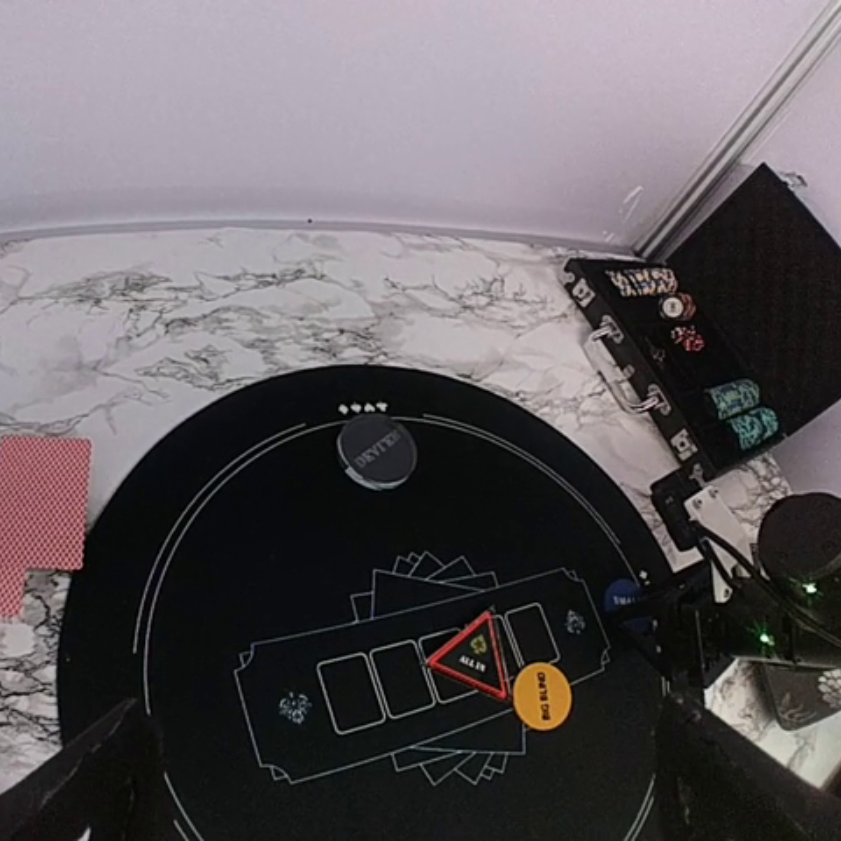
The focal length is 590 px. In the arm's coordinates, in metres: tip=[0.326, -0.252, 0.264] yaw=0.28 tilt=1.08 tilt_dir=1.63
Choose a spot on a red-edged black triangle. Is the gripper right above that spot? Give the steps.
Red-edged black triangle: pixel (472, 661)
Going straight down, the gripper lands at: (235, 766)
Gap right in the image ≈ 0.151 m
Gap up in the image ≈ 0.077 m
Image right, in the arm's axes = (cos(yaw), sin(yaw)) = (cos(0.28), sin(0.28)) = (0.961, 0.276)
Image up, in the arm's axes = (-sin(yaw), cos(yaw)) = (-0.276, 0.961)
Move = gap right × image right + gap up × image up = 0.151 × (0.961, 0.276) + 0.077 × (-0.276, 0.961) = (0.124, 0.116) m
Goal = tip + move = (0.326, -0.252) + (0.124, 0.116) = (0.450, -0.136) m
Distance to move = √(0.124² + 0.116²) = 0.170 m
Lined up (within 0.02 m)? 0.170 ≥ 0.02, so no
